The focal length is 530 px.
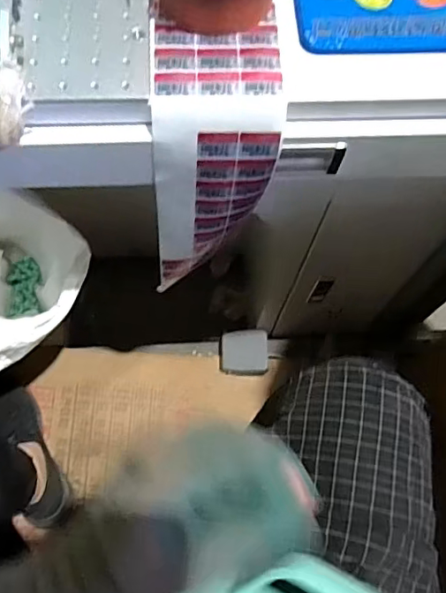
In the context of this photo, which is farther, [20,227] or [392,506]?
[20,227]

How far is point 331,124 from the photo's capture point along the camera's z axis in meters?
0.46

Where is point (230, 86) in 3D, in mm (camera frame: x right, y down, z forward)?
(6, -169, 438)

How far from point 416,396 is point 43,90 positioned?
38.5cm

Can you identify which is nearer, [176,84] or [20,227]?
[176,84]

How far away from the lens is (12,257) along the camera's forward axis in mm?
915

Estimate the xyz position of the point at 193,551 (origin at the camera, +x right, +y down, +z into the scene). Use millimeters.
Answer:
(-14, 123, 247)

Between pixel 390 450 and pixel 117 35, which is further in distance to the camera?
pixel 117 35

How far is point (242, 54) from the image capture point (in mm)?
454

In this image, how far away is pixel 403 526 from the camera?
0.38 metres

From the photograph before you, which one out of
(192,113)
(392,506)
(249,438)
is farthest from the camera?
(192,113)

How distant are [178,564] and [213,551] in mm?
18

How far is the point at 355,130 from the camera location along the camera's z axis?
0.47m

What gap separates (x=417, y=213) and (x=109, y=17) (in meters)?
0.44

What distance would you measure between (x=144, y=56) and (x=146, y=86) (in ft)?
0.10

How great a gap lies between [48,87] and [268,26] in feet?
0.64

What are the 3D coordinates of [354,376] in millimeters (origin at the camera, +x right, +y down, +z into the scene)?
(103, 64, 418)

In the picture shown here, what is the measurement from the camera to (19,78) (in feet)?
1.36

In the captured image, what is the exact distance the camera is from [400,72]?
456 mm

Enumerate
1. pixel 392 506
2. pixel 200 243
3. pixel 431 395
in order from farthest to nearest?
pixel 431 395 > pixel 200 243 > pixel 392 506

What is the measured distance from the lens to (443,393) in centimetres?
79.2

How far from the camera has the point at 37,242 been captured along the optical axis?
33.58 inches

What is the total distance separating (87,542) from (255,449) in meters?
0.10
